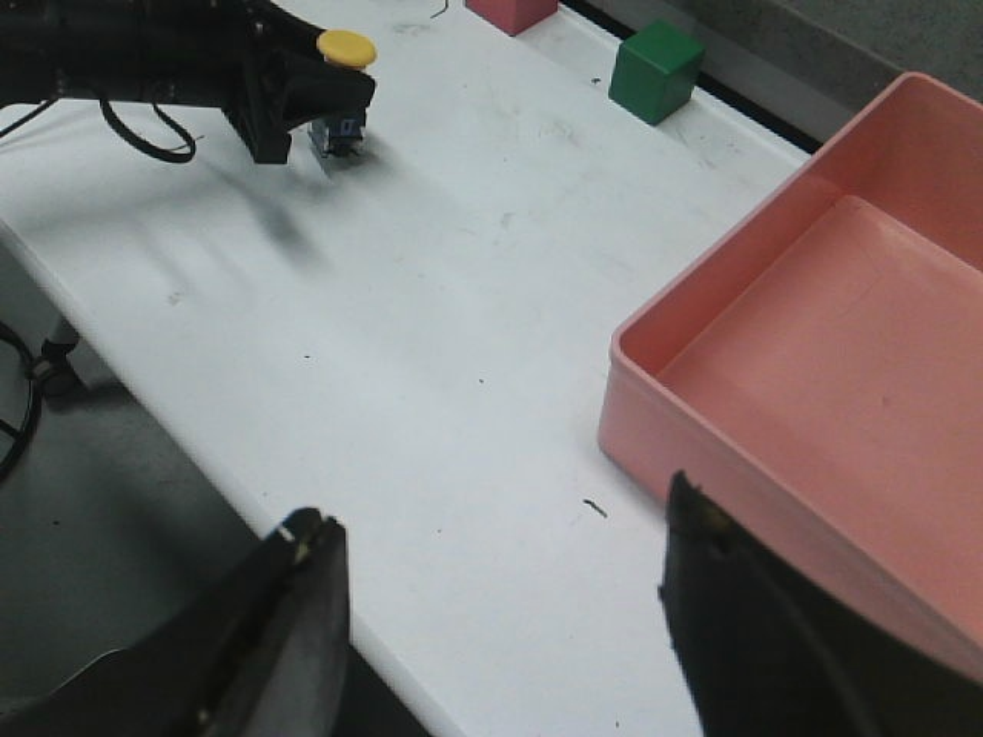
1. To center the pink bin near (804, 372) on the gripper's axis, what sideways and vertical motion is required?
Right 191 mm and down 108 mm.
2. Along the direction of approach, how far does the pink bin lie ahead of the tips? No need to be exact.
341 mm.
